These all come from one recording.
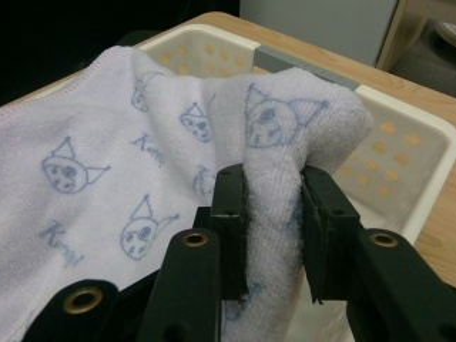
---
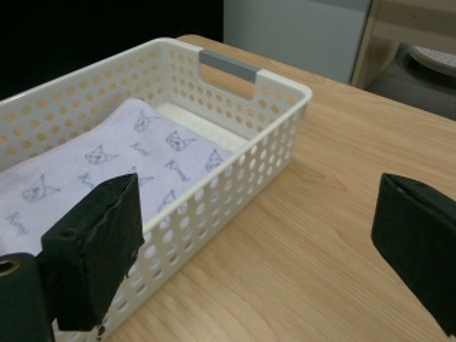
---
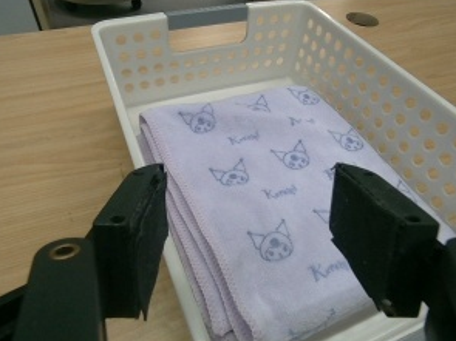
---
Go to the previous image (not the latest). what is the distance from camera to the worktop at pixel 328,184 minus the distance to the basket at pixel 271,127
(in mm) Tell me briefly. About 69 millimeters further away.
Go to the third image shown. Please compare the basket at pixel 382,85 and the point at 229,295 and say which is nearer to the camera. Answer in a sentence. The point at 229,295 sits closer.
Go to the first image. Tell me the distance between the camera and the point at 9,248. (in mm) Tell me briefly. 108 millimeters or so.
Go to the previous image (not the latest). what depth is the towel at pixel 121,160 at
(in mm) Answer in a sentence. I'd say 297 millimeters.
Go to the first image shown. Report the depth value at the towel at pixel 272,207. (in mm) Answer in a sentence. It's about 86 millimeters away.
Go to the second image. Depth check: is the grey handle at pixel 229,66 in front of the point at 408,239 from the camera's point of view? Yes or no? No
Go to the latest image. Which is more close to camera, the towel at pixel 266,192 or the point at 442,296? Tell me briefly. The point at 442,296, I think.
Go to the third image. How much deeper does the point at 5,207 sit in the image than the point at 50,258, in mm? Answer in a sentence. My estimate is 180 millimeters.
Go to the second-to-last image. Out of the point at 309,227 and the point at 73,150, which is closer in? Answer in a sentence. The point at 309,227 is the nearer one.
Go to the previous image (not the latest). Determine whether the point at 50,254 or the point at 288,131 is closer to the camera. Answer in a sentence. I'd say the point at 50,254.
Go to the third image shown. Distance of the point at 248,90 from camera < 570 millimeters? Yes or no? Yes
